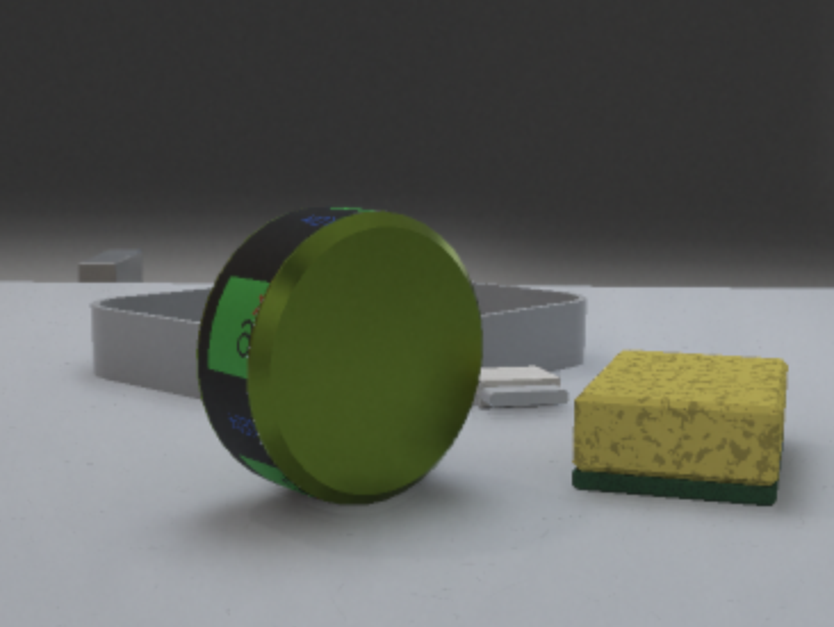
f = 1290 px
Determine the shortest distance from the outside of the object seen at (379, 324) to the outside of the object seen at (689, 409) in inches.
roughly 1.2 inches

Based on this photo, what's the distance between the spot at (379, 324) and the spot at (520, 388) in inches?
roughly 6.1 inches

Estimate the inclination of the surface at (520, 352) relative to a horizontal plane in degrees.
roughly 90°

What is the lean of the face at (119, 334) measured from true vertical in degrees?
roughly 0°

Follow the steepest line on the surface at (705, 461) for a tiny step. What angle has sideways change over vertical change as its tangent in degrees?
roughly 0°

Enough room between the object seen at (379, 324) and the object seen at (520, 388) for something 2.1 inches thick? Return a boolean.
true

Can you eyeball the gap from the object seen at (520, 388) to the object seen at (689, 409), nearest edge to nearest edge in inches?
roughly 1.3 inches

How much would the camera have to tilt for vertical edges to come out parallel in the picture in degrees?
roughly 8°

